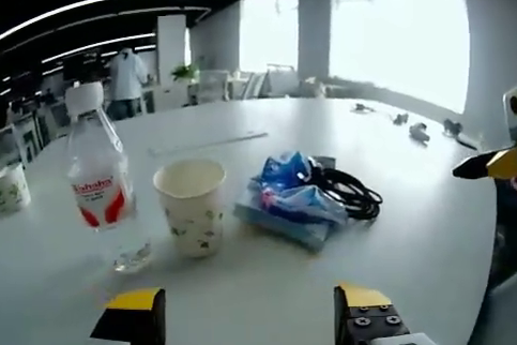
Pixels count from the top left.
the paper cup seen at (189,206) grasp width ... 2.0 in
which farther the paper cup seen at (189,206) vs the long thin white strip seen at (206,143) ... the long thin white strip
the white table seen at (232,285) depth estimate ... 7.7 in
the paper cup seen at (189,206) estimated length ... 3.9 in
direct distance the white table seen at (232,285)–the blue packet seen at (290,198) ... 4.3 in
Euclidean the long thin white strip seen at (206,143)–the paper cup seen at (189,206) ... 14.8 in
